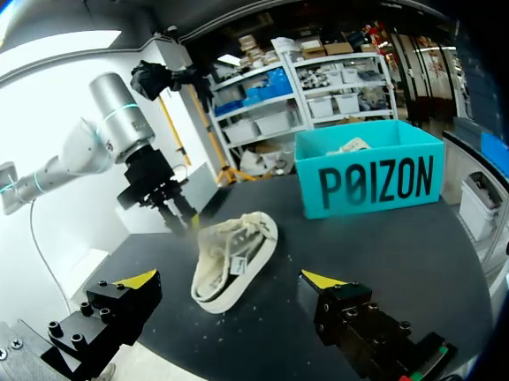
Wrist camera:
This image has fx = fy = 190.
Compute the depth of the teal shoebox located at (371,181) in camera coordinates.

31.8 centimeters.

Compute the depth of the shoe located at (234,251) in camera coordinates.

33.6 centimeters.

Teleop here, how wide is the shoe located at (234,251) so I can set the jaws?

14.0 centimeters.

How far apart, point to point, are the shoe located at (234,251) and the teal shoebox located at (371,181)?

32.8 centimeters.

